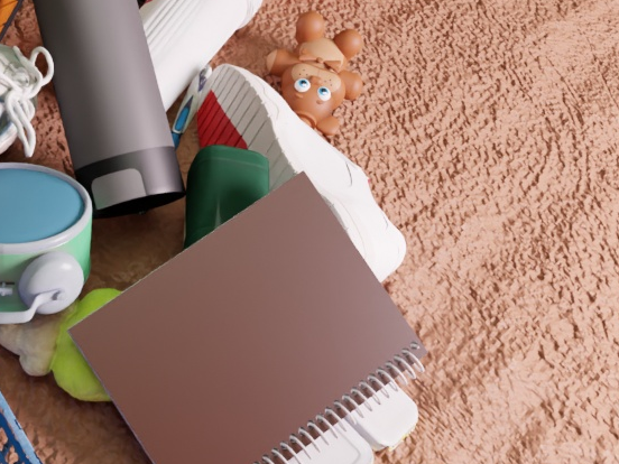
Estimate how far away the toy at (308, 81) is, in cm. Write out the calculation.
Edge pixels: (357, 30), (292, 109)
True size across the view ≈ 9.6 cm
Size in the image = √((357 - 292)² + (109 - 30)²) = 102 px
Focal length ≈ 1030 px
Distance = focal length · true size / size in the image = 1030 · 9.6 / 102 = 96.9 cm
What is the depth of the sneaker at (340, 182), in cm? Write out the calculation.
Edge pixels: (204, 94), (406, 246)
True size across the view ≈ 21.8 cm
Size in the image = √((406 - 204)² + (246 - 94)²) = 253 px
Distance = focal length · true size / size in the image = 1030 · 21.8 / 253 = 88.8 cm
